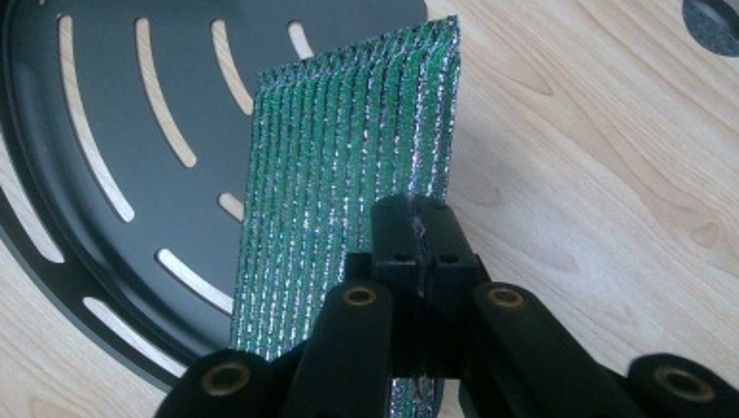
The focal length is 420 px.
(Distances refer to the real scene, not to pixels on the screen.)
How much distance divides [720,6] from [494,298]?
0.923 feet

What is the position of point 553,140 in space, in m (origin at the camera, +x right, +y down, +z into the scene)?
(0.095, -0.035, 0.216)

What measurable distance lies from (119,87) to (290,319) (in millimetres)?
158

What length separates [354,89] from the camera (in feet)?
0.423

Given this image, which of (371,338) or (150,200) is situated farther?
(150,200)

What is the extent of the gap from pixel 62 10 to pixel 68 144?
0.073 m

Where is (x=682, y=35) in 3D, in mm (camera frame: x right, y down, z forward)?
(169, -94, 226)

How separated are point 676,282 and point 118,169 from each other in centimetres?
28.5

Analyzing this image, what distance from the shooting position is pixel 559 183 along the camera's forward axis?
213 millimetres

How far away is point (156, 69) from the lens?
0.707 feet

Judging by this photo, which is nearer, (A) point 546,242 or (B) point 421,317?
(B) point 421,317

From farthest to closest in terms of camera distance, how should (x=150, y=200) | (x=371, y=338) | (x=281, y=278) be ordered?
1. (x=150, y=200)
2. (x=281, y=278)
3. (x=371, y=338)

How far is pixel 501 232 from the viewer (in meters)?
0.209

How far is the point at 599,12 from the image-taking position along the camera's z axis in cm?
22.6

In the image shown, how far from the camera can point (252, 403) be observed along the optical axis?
0.053m

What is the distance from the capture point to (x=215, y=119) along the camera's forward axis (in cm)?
21.3

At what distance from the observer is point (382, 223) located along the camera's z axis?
0.313 feet

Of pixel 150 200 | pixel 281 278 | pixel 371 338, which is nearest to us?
pixel 371 338

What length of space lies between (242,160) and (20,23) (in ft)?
0.455

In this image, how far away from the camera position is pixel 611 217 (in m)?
0.211

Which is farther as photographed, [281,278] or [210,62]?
[210,62]

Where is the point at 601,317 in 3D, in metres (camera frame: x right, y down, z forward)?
(0.114, 0.053, 0.204)

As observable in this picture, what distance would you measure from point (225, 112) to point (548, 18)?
0.584 ft
